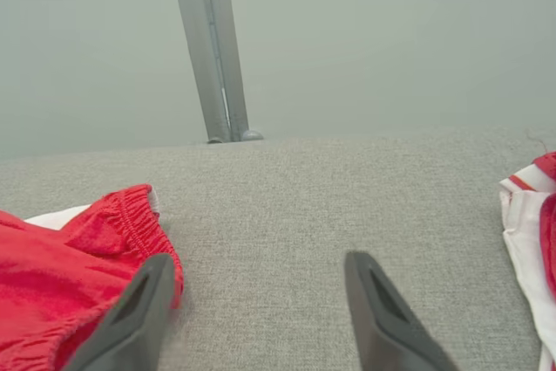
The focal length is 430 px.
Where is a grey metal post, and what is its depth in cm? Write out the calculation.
Pixel: (208, 32)
Endpoints: (185, 33), (233, 24)
Size in the image = sqrt((233 - 185)^2 + (33 - 24)^2) = 49 px
Real size ≈ 7.3 cm
Distance from the camera = focal length * real size / size in the image = 430 * 7.3 / 49 = 64.1 cm
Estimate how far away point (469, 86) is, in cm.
62.6
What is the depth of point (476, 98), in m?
0.634
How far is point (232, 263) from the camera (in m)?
0.246
